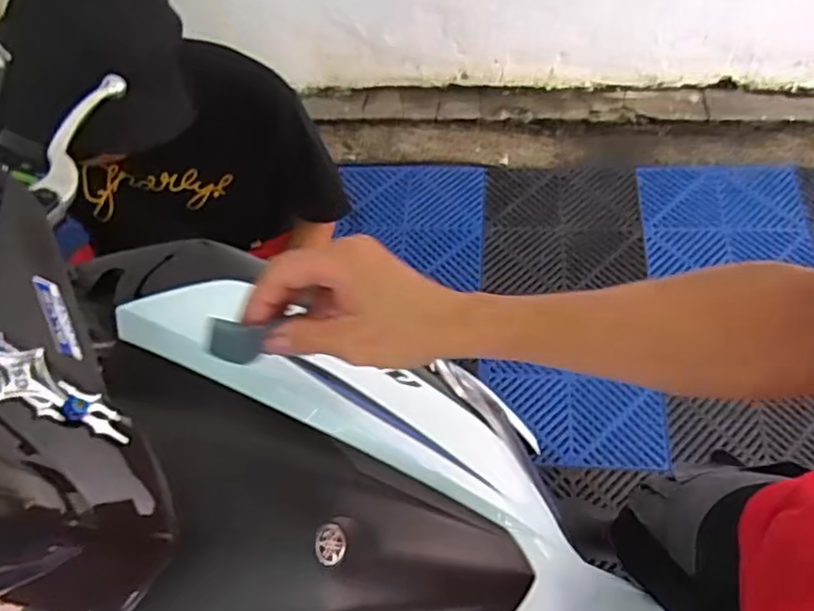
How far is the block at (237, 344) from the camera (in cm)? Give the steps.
Edges: (209, 329), (273, 329)
Physical size ≈ 3.9 cm
Apparent size = 273 − 209 = 64 px
Focal length ≈ 650 px
Distance = focal length × physical size ÷ apparent size = 650 × 3.9 ÷ 64 = 39.6 cm
